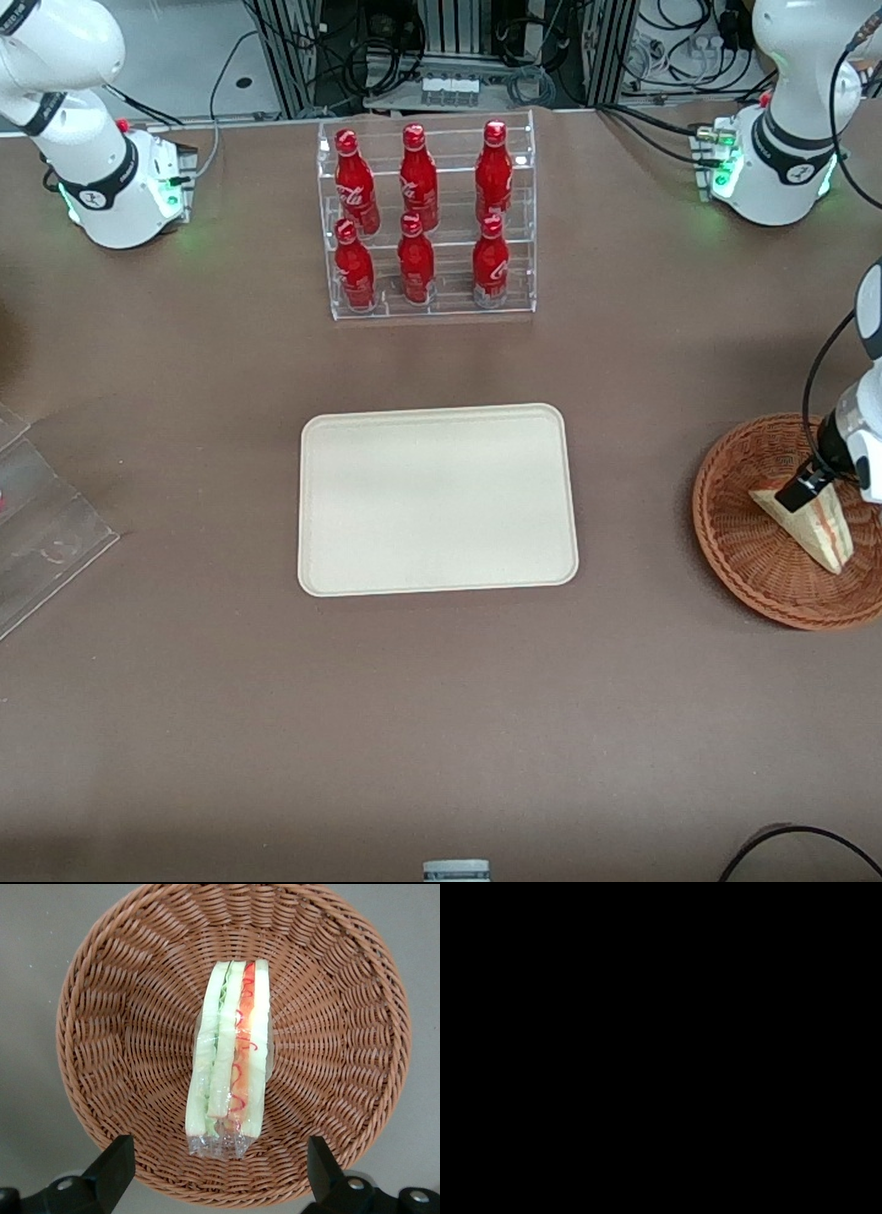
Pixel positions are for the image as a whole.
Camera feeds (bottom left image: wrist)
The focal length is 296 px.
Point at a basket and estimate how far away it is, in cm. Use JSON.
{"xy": [137, 973], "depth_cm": 26.9}
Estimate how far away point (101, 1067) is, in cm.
26.7
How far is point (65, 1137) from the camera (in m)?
0.31
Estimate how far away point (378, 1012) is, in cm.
24.6
